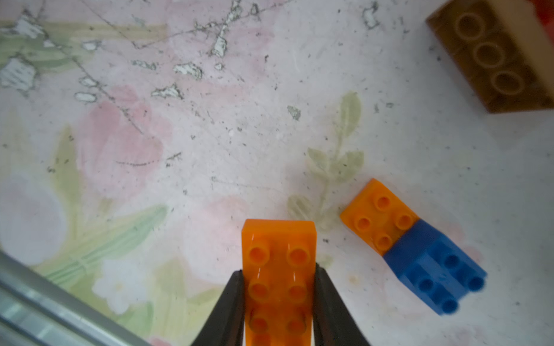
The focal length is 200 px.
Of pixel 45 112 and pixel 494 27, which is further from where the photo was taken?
pixel 45 112

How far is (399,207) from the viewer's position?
119 mm

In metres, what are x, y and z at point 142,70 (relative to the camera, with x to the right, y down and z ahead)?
(-0.085, -0.060, 0.124)

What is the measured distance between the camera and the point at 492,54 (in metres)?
0.094

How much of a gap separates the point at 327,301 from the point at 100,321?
194mm

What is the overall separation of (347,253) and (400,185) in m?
0.054

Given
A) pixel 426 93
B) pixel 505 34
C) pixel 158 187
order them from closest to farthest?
1. pixel 505 34
2. pixel 426 93
3. pixel 158 187

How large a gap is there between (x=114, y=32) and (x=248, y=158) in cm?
11.0

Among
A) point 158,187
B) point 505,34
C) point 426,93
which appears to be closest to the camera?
point 505,34

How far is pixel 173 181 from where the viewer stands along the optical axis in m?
0.136

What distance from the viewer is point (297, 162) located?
0.128 metres

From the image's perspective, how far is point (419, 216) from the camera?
5.09 inches

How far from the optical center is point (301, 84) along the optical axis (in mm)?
119

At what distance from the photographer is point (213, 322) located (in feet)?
0.220

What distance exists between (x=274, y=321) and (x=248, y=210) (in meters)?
0.062

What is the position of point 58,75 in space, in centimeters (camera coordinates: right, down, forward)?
(-14.3, -5.9, 12.8)

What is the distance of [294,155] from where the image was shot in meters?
0.127

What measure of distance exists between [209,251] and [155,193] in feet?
0.174

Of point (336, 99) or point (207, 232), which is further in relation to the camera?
point (207, 232)

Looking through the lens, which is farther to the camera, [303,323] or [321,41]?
[321,41]

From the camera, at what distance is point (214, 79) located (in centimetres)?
12.2

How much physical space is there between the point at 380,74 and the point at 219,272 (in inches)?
6.34

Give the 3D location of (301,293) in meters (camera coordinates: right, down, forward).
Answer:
(0.010, 0.048, 0.088)
